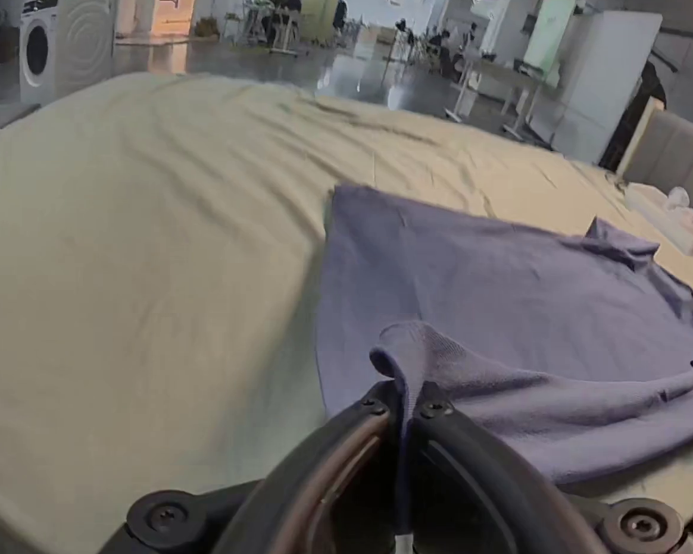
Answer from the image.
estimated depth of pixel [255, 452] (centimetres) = 19.9
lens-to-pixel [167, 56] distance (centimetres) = 367.0
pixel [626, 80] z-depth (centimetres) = 185.1
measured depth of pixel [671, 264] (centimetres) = 51.9
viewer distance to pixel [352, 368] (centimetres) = 25.6
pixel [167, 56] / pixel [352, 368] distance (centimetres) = 524.4
